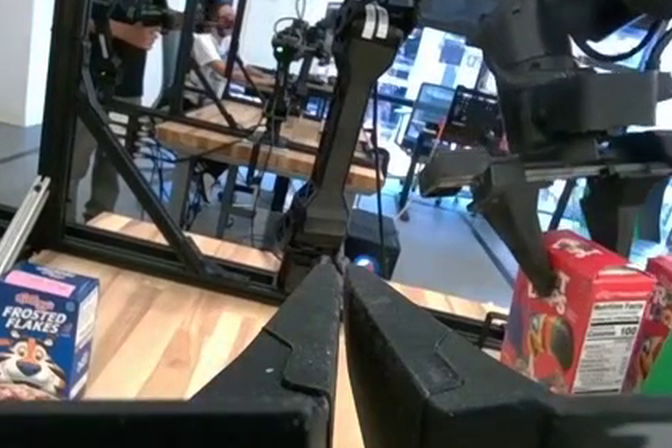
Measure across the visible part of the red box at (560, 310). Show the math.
Physical size ≈ 8.0 cm
Edge pixels: (514, 295), (637, 336)
Size in the image = √((637 - 514)² + (336 - 295)²) = 130 px
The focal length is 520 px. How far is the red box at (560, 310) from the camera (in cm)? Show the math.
Depth = focal length × physical size / size in the image = 520 × 8.0 / 130 = 32.0 cm
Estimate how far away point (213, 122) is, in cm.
190.7
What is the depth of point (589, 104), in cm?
29.6
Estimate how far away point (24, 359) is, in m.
0.437
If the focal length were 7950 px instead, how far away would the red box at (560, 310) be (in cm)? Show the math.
Depth = focal length × physical size / size in the image = 7950 × 8.0 / 130 = 489.2 cm
